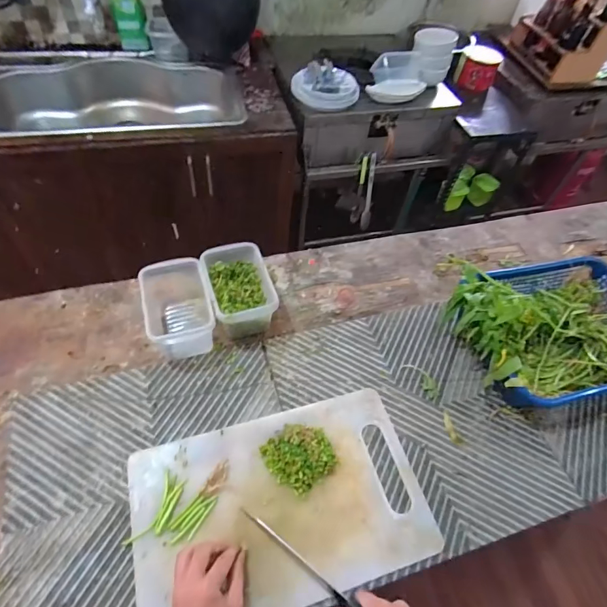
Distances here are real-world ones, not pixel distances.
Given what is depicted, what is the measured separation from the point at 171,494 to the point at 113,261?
123.0 centimetres

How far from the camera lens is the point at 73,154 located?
126.3cm

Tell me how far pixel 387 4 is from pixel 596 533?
212.3 cm

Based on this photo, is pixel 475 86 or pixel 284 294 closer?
pixel 284 294

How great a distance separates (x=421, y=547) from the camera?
549mm

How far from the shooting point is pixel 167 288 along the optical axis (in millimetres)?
796

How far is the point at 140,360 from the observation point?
69.2cm

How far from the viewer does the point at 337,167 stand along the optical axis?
1448 millimetres

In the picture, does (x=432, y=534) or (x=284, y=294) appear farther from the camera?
(x=284, y=294)

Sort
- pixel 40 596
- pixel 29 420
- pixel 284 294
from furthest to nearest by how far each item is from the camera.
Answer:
pixel 284 294
pixel 29 420
pixel 40 596

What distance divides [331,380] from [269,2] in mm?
1550

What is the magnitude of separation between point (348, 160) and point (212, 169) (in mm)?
481

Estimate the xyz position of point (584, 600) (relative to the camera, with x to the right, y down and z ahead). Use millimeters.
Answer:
(925, 979, 1329)

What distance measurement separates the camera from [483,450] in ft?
2.088

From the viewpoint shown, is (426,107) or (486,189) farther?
(486,189)

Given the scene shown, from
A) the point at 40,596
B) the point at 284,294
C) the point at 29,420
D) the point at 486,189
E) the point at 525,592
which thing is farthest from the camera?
the point at 486,189

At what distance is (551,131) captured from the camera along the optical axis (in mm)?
1810

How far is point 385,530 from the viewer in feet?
1.831

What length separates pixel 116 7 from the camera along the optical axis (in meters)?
1.417

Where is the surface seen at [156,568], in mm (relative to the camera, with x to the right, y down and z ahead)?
(-186, 335, 511)

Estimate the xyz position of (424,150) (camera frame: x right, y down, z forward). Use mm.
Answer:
(467, -590, 1553)

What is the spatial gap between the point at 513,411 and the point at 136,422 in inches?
24.16

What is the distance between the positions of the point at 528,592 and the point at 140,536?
139.1 cm
